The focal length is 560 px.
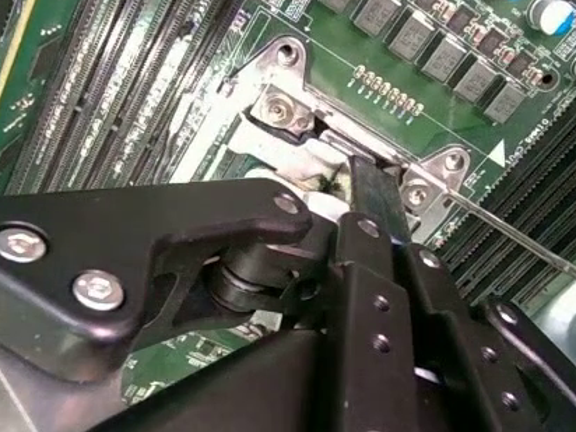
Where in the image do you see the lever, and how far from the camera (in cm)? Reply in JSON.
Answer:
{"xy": [536, 246], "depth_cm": 16.9}

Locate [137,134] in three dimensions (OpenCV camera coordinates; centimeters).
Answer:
(-4.1, -2.2, 15.5)

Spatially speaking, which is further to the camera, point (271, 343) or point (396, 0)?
point (396, 0)

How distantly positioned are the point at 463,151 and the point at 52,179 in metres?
0.117

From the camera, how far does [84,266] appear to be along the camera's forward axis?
0.240ft

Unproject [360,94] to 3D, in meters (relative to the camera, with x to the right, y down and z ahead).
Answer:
(0.019, -0.032, 0.148)

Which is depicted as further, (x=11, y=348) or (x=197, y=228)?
(x=197, y=228)

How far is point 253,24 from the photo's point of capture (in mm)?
140

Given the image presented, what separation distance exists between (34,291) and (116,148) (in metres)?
0.097

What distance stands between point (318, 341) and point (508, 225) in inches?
4.05

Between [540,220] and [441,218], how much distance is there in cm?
3.1

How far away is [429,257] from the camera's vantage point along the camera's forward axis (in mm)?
126

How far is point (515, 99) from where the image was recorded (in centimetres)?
14.0

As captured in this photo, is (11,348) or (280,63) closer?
(11,348)

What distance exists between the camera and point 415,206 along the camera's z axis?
0.519ft

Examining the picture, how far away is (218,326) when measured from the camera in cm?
10.9

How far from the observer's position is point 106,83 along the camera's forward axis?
147mm

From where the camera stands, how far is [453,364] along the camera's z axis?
3.55 inches
